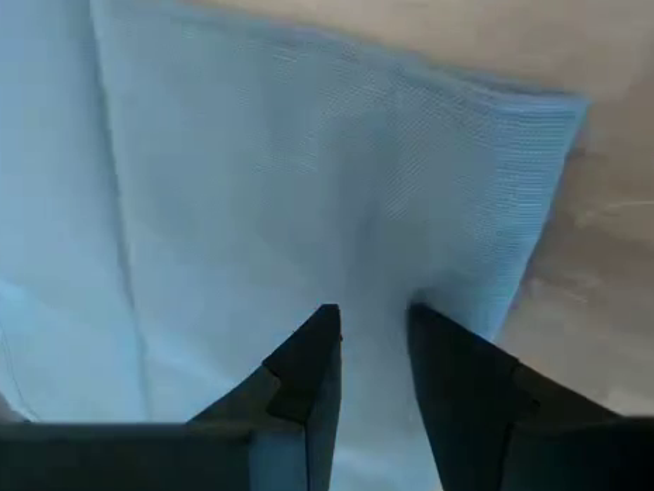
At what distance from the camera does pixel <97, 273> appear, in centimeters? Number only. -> 17.0
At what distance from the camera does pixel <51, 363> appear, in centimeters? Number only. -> 22.4
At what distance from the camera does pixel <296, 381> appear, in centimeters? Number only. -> 6.7
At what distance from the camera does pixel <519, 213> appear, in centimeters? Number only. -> 8.6
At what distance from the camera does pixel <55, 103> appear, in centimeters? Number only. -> 13.9
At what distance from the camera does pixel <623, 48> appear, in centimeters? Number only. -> 6.7
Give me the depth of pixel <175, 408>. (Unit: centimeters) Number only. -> 18.7
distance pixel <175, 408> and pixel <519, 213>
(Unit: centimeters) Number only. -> 15.9
